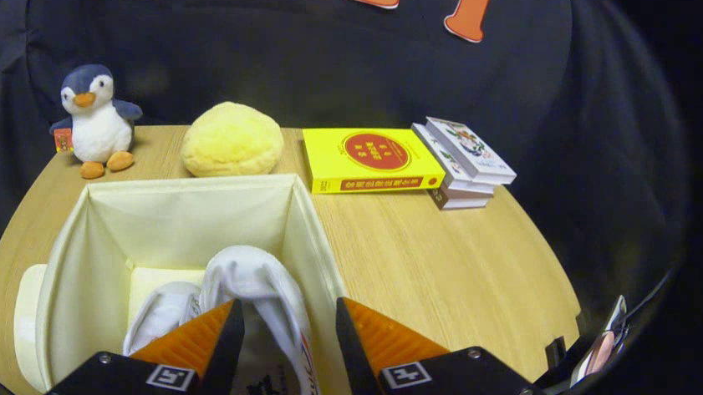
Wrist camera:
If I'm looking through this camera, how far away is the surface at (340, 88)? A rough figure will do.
66 cm
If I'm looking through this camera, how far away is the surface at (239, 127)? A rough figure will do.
36 cm
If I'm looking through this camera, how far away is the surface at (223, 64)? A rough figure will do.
53 cm
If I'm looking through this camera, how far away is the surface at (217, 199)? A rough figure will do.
21 cm
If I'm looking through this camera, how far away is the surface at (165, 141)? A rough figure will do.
45 cm
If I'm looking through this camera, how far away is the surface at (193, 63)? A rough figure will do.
50 cm
